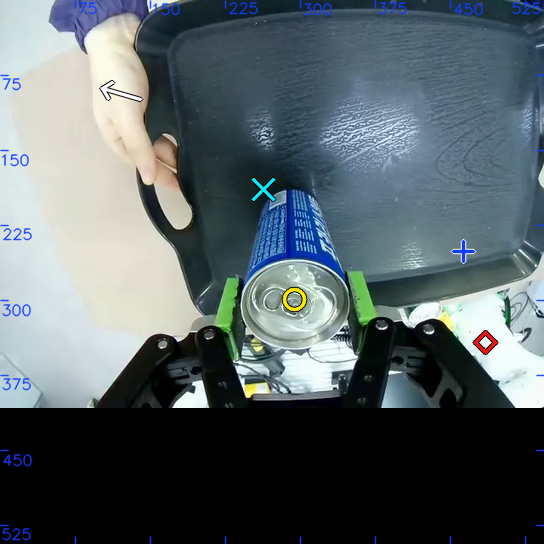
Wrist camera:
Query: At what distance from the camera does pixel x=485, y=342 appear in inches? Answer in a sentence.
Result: Pixel x=485, y=342 sits about 23.1 inches away.
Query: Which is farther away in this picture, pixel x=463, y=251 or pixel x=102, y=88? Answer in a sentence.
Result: It's pixel x=463, y=251.
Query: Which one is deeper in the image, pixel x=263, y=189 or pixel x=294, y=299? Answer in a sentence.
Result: Pixel x=263, y=189 is the farther one.
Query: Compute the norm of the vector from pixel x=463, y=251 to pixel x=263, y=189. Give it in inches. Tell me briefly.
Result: approx 8.9 inches
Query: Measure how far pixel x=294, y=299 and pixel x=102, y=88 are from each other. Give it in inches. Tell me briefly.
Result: approx 8.0 inches
